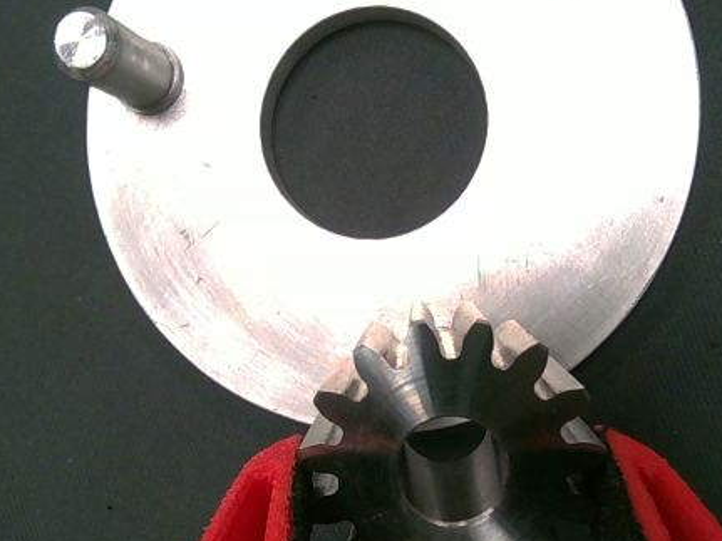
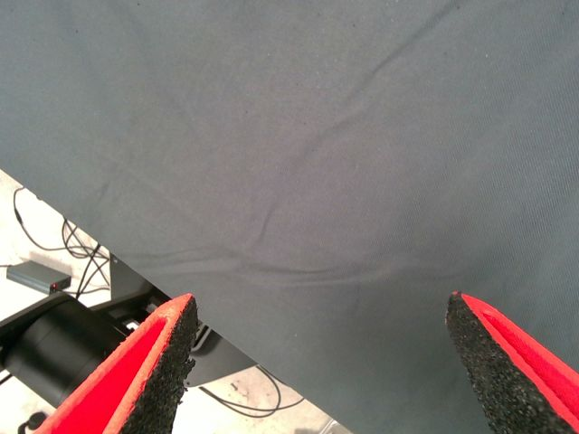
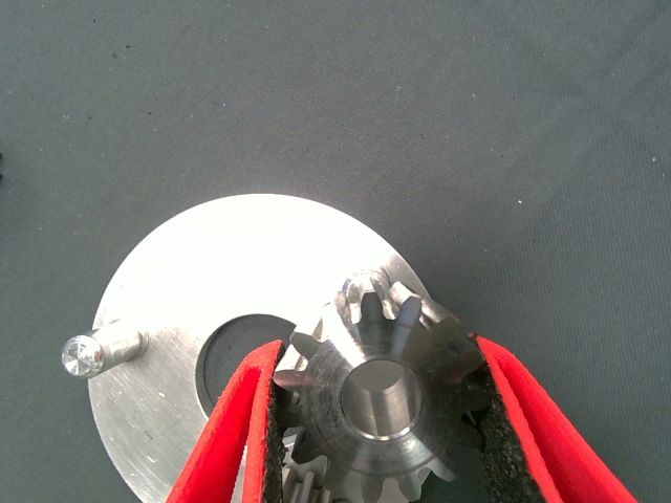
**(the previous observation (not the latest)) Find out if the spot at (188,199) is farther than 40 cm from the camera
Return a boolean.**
false

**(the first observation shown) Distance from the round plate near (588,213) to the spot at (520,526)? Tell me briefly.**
That's roughly 7.0 cm.

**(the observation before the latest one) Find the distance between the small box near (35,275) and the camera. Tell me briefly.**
Depth: 135.6 cm.

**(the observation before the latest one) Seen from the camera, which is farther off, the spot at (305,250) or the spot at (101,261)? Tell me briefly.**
The spot at (101,261) is the more distant one.

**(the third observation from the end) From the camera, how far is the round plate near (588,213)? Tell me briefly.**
About 13.1 cm.

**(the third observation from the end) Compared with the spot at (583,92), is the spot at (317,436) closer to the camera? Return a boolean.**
true

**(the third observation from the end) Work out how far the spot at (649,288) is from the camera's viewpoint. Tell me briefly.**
Looks like 13.4 cm.

